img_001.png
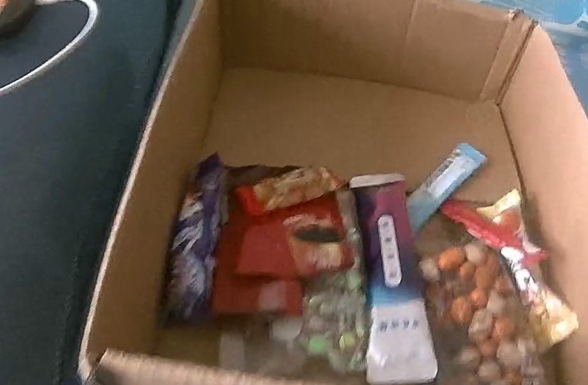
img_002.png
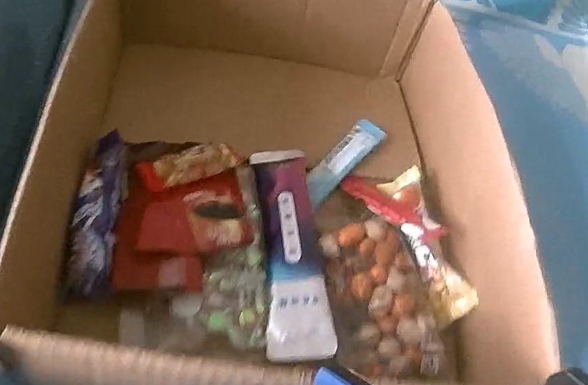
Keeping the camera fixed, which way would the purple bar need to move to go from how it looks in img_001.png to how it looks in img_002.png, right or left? left
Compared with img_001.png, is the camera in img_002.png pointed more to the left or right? right
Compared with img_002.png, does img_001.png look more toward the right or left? left
